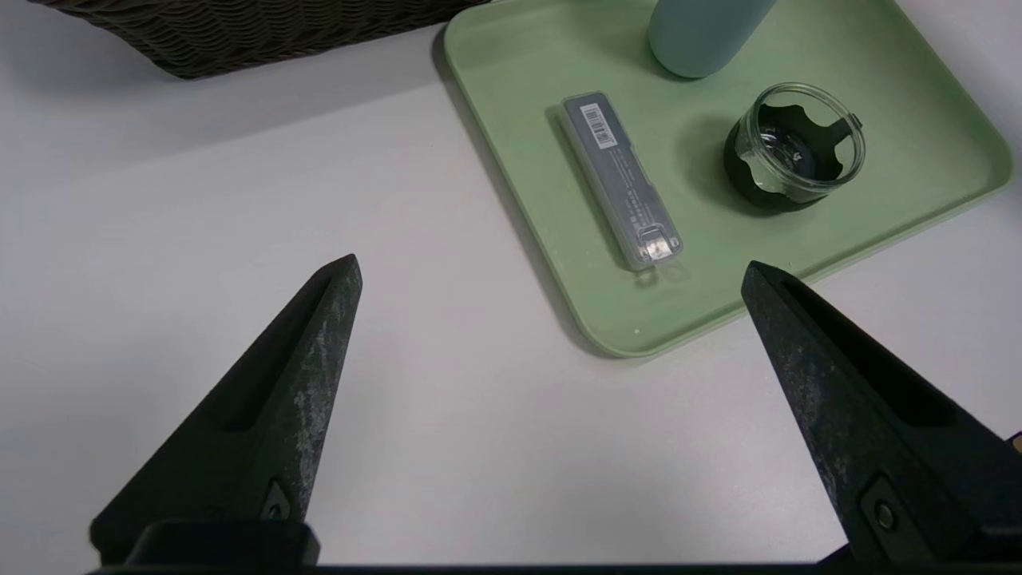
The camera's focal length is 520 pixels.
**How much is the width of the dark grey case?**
36 mm

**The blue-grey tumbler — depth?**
338 mm

